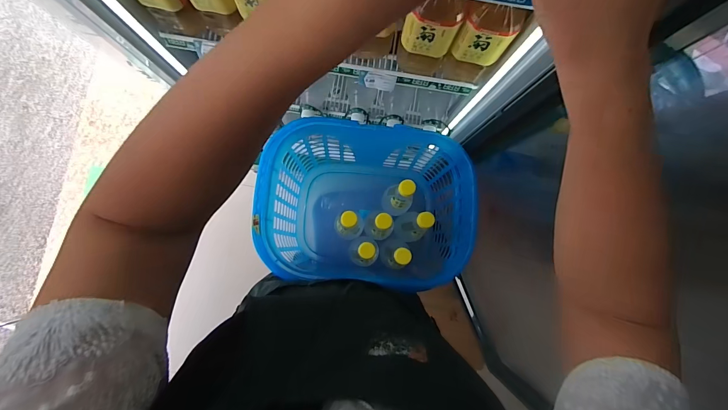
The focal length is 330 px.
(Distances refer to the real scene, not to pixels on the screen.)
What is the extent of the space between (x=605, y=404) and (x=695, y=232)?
18.50 inches

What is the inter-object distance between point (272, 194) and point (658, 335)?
0.547 meters

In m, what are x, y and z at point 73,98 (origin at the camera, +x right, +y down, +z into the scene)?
(-1.262, -0.462, 1.445)

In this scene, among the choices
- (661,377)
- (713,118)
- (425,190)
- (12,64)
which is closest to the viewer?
(661,377)

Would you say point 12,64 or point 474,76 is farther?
point 12,64

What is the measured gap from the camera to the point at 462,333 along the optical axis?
1.346 metres

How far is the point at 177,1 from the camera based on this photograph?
52.0 cm

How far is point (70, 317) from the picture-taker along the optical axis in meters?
0.192

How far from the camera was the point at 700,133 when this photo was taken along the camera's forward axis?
493mm

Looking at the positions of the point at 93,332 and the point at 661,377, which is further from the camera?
the point at 661,377

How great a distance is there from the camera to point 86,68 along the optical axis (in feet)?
4.730

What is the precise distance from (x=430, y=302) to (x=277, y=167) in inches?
39.35

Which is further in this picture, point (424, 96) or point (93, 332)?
point (424, 96)

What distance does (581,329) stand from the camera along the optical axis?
0.949 feet

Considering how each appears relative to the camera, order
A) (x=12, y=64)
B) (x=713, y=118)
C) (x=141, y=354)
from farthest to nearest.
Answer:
(x=12, y=64) → (x=713, y=118) → (x=141, y=354)

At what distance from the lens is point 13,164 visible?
1.381 meters

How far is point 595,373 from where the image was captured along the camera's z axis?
0.813ft

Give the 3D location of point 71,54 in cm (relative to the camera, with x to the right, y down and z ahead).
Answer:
(-126.4, -64.7, 143.4)

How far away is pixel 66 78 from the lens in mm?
1444

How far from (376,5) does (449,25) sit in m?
0.380

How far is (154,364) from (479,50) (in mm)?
556

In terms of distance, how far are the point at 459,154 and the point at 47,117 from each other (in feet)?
5.645

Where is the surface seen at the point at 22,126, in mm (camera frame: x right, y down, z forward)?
(-1406, -321, 1367)
